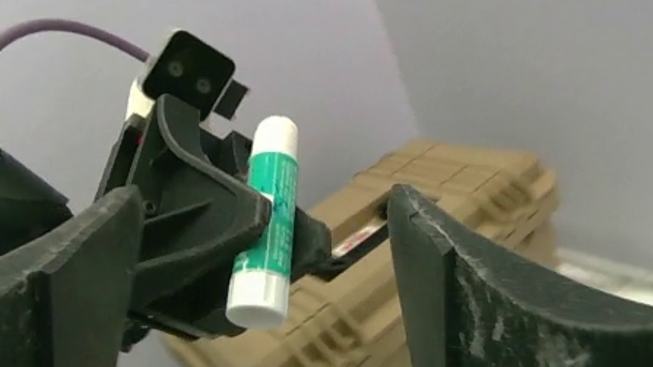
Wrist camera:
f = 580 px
Edge to edge, the small white cap located at (257, 303) spans 0.7 in.
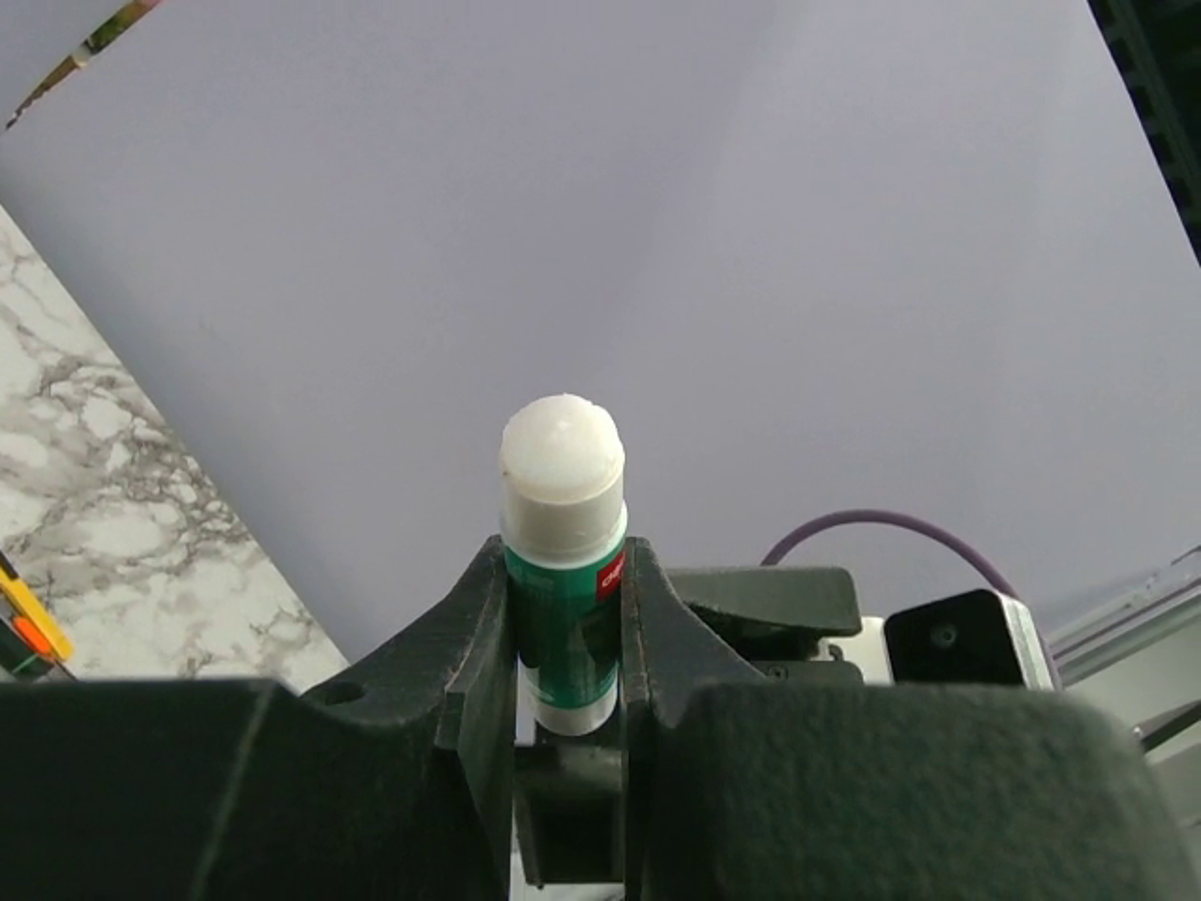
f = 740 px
Edge to edge, the glue stick spans 0.7 in.
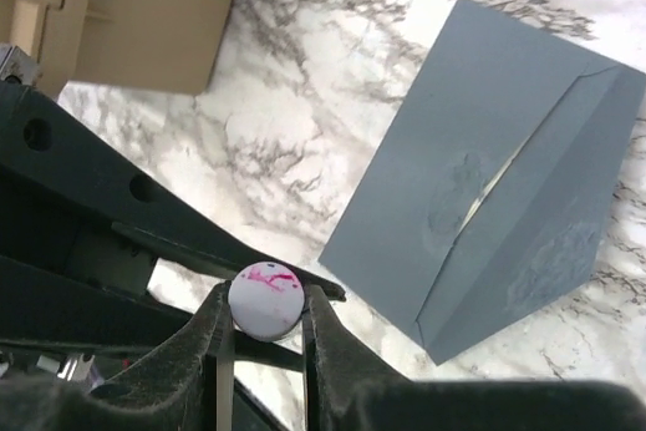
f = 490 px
Edge to edge, the white cap spans 0.7 in.
